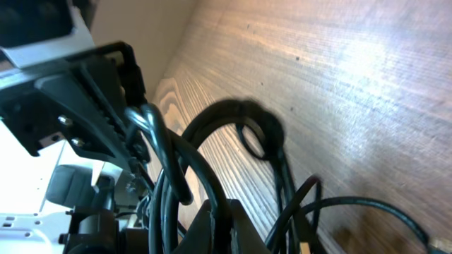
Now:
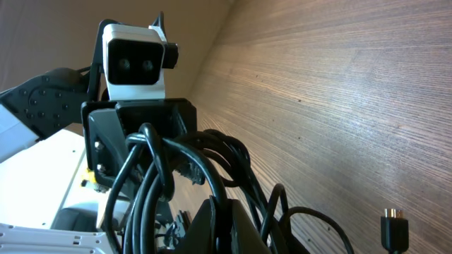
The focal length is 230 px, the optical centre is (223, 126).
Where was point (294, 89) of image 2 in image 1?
[292, 44]
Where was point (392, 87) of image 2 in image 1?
[438, 40]
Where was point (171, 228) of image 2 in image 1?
[145, 201]
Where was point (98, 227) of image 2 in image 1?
[93, 184]
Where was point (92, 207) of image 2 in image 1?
[87, 164]
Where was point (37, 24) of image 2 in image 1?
out of view
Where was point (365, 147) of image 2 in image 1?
[383, 129]
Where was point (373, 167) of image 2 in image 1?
[392, 160]
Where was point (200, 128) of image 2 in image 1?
[182, 91]
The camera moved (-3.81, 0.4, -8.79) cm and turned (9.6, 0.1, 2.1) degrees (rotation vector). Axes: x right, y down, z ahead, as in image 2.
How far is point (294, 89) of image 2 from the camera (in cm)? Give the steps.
Match in image 1: (292, 44)
Lens distortion: small
Corrected for the turn = (292, 44) rotated by (-9.6, -0.1, -2.1) degrees = (286, 83)
Disparity in x = 286 - 294 = -8 px, too small to triangulate
Estimated depth: about 40.9 cm
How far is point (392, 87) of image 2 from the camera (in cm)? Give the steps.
Match in image 1: (438, 40)
Lens distortion: small
Corrected for the turn = (438, 40) rotated by (-9.6, -0.1, -2.1) degrees = (424, 75)
Disparity in x = 424 - 392 = 32 px
Pixels from centre = 424 - 223 = 201 px
Depth = (focal length * move right - pixels from centre * move ahead) / disparity = (230 * (-3.81) - 201 * (-8.79)) / 32 = (-876.3 - (-1766.79)) / 32 = 890.49 / 32 = 27.8 cm
